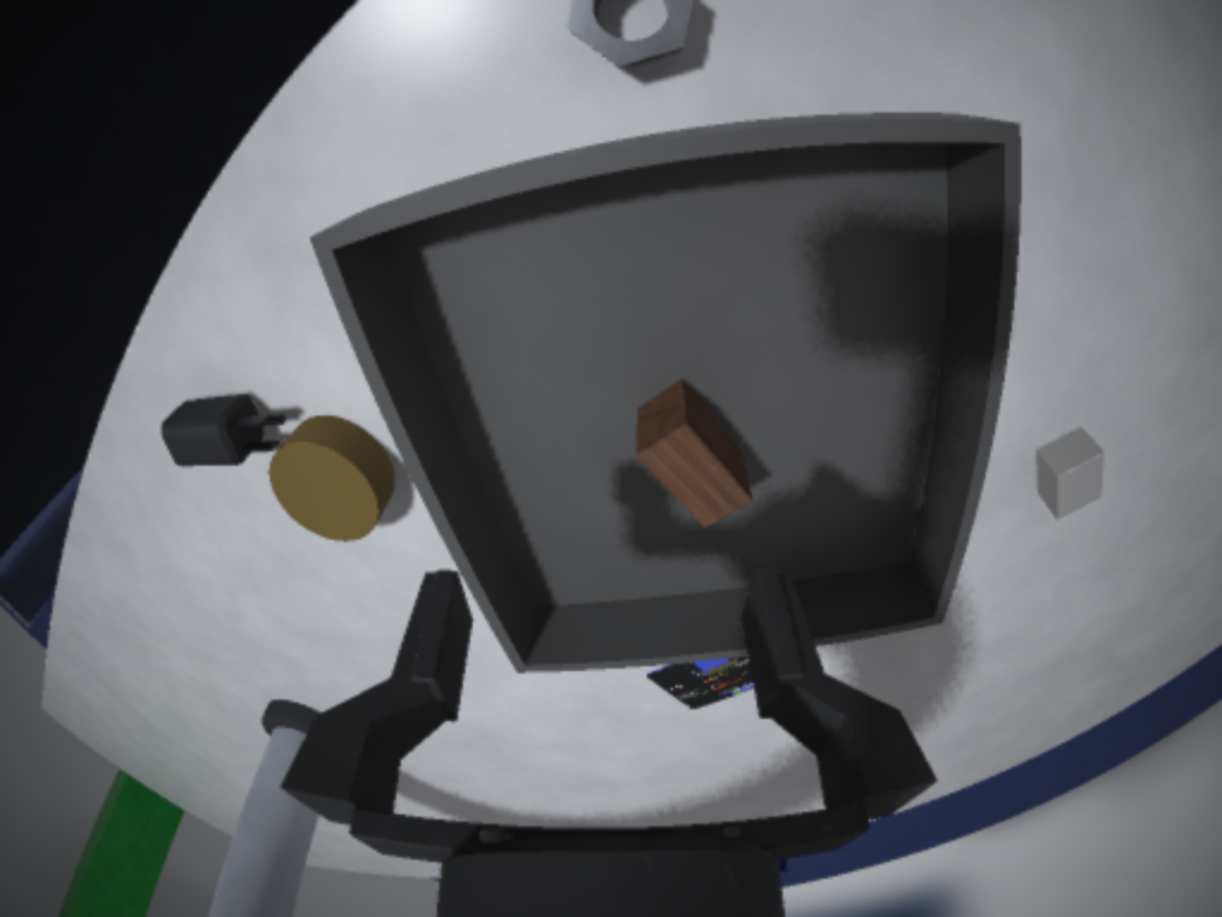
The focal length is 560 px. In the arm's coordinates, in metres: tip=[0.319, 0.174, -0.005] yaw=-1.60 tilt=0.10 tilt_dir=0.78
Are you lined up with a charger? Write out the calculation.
Charger: at (218, 431)
Spot straight below the gripper: (622, 405)
Offset right in the image ~ -0.166 m
Offset up in the image ~ 0.000 m
Image right, in the arm's axes = (cos(yaw), sin(yaw)) = (cos(-1.60), sin(-1.60)) = (-0.029, -1.000)
Image up, in the arm's axes = (-sin(yaw), cos(yaw)) = (1.000, -0.029)
Move = offset right * image right + offset up * image up = -0.166 * (-0.029, -1.000) + 0.000 * (1.000, -0.029) = (0.005, 0.166) m
Goal = tip + move = (0.319, 0.174) + (0.005, 0.166) = (0.324, 0.340) m
Distance to move = sqrt(0.005**2 + 0.166**2) = 0.166 m
Lined up (within 0.02 m)? 0.166 >= 0.02, so no
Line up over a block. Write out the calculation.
Block: at (693, 454)
Spot straight below the gripper: (622, 405)
Offset right in the image ~ 0.024 m
Offset up in the image ~ 0.001 m
Image right, in the arm's axes = (cos(yaw), sin(yaw)) = (cos(-1.60), sin(-1.60)) = (-0.029, -1.000)
Image up, in the arm's axes = (-sin(yaw), cos(yaw)) = (1.000, -0.029)
Move = offset right * image right + offset up * image up = 0.024 * (-0.029, -1.000) + 0.001 * (1.000, -0.029) = (0.000, -0.024) m
Goal = tip + move = (0.319, 0.174) + (0.000, -0.024) = (0.319, 0.150) m
Distance to move = sqrt(0.000**2 + (-0.024)**2) = 0.024 m
Lined up before moving (within 0.02 m)? 0.024 >= 0.02, so no
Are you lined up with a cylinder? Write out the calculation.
Cylinder: at (332, 478)
Spot straight below the gripper: (622, 405)
Offset right in the image ~ -0.118 m
Offset up in the image ~ -0.027 m
Image right, in the arm's axes = (cos(yaw), sin(yaw)) = (cos(-1.60), sin(-1.60)) = (-0.029, -1.000)
Image up, in the arm's axes = (-sin(yaw), cos(yaw)) = (1.000, -0.029)
Move = offset right * image right + offset up * image up = -0.118 * (-0.029, -1.000) + (-0.027) * (1.000, -0.029) = (-0.024, 0.119) m
Goal = tip + move = (0.319, 0.174) + (-0.024, 0.119) = (0.295, 0.293) m
Distance to move = sqrt((-0.024)**2 + 0.119**2) = 0.121 m
Lined up (within 0.02 m)? 0.121 >= 0.02, so no
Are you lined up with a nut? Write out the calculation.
Nut: at (631, 51)
Spot straight below the gripper: (622, 405)
Offset right in the image ~ 0.002 m
Offset up in the image ~ 0.121 m
Image right, in the arm's axes = (cos(yaw), sin(yaw)) = (cos(-1.60), sin(-1.60)) = (-0.029, -1.000)
Image up, in the arm's axes = (-sin(yaw), cos(yaw)) = (1.000, -0.029)
Move = offset right * image right + offset up * image up = 0.002 * (-0.029, -1.000) + 0.121 * (1.000, -0.029) = (0.121, -0.006) m
Goal = tip + move = (0.319, 0.174) + (0.121, -0.006) = (0.440, 0.168) m
Distance to move = sqrt(0.121**2 + (-0.006)**2) = 0.121 m
Lined up (within 0.02 m)? 0.121 >= 0.02, so no
